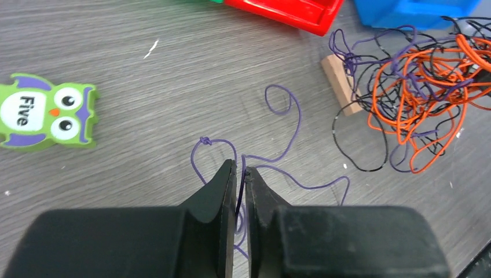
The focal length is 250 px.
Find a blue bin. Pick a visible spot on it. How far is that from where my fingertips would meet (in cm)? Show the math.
Where the fingertips would meet: at (240, 170), depth ≈ 14.9 cm
Blue bin: at (384, 14), depth ≈ 30.6 cm
Forward = object depth - fingertip depth = 30.6 - 14.9 = 15.7 cm
Right of the fingertips ≈ 17.4 cm
Down from the fingertips ≈ -17.3 cm
Straight-line distance = √(forward² + right² + down²) = √(15.7² + 17.4² + (-17.3)²) = 29.1 cm
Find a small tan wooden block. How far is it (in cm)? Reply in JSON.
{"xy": [331, 63], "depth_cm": 29.5}
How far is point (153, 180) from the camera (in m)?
0.212
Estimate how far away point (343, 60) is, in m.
0.302
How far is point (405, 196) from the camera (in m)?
0.312
